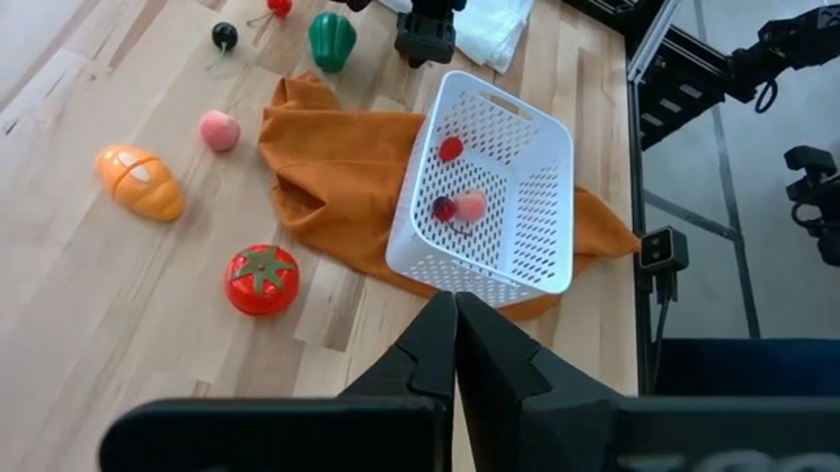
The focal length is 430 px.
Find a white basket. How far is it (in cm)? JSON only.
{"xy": [529, 241], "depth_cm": 42.3}
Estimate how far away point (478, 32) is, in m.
0.559
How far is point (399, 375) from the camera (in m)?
0.064
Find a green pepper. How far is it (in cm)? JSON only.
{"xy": [331, 30], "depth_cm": 43.1}
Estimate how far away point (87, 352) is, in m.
0.291
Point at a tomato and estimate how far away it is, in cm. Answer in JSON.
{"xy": [264, 274], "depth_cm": 30.8}
